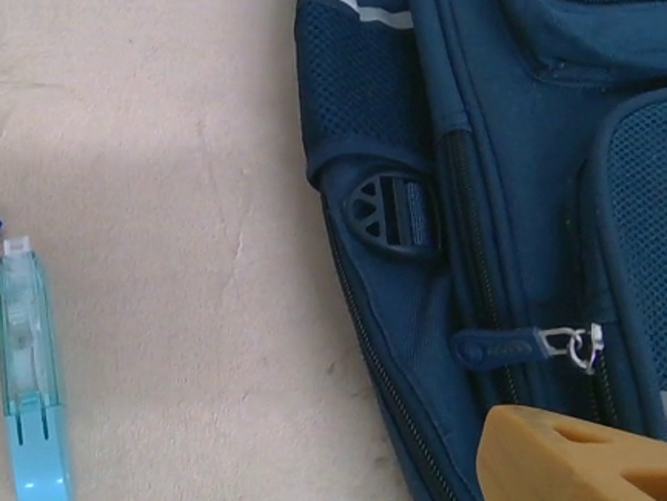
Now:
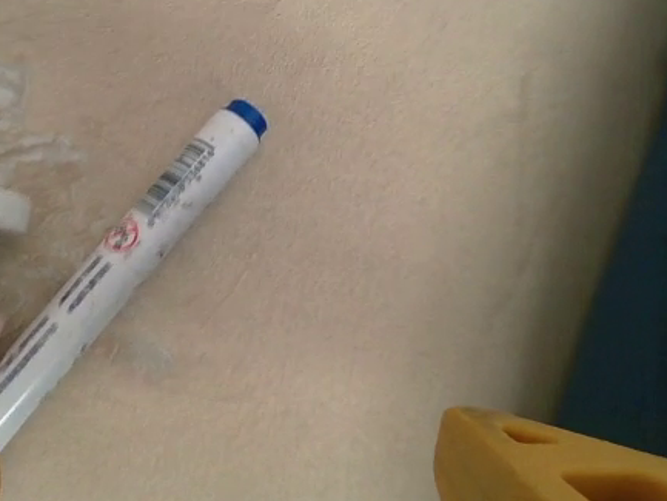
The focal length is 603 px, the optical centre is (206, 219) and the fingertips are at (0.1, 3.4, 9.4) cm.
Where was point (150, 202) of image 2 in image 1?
out of view
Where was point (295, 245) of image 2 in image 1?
[51, 293]
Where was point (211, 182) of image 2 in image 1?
out of view
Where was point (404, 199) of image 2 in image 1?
[127, 234]
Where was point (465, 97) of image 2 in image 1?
[157, 150]
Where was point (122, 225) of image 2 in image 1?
out of view
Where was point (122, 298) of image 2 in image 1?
out of view
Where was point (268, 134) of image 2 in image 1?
[8, 225]
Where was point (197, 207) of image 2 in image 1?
out of view
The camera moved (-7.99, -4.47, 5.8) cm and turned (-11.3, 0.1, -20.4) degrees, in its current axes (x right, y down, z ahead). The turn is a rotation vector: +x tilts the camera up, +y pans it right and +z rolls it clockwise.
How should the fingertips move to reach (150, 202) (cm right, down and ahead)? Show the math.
In image 1: out of view, so can't triangulate
Estimated depth ≈ 14.4 cm
Right of the camera = (x − centre x) × depth / focal length = (150 − 206) × 14.4 / 603 = -1.3 cm
Down from the camera = (y − centre y) × depth / focal length = (202 − 219) × 14.4 / 603 = -0.4 cm
Offset = (right, down, depth) − fingertips = (-1.3, -0.4, 14.4) − (0.1, 3.4, 9.4) = (-1.4, -3.8, 5.0) cm
Between the fingers? no
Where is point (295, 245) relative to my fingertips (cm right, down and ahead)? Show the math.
In image 1: (51, 293)
Lens distortion: small
Without the rotation = (51, 293) rotated by (11.3, -0.1, 20.4) degrees = (54, 117)
Disparity in x = 54 − 295 = -241 px
Pixels from centre = 54 − 206 = -152 px
Depth = (focal length × move right − pixels from centre × move ahead) / disparity = (603 × (-7.99) − (-152) × 5.8) / (-241) = (-4817.97 − (-881.6)) / (-241) = -3936.37 / (-241) = 16.3 cm
Right of the camera = (x − centre x) × depth / focal length = (295 − 206) × 16.3 / 603 = 2.4 cm
Down from the camera = (y − centre y) × depth / focal length = (245 − 219) × 16.3 / 603 = 0.7 cm
Offset = (right, down, depth) − fingertips = (2.4, 0.7, 16.3) − (0.1, 3.4, 9.4) = (2.3, -2.7, 6.9) cm
Between the fingers? no
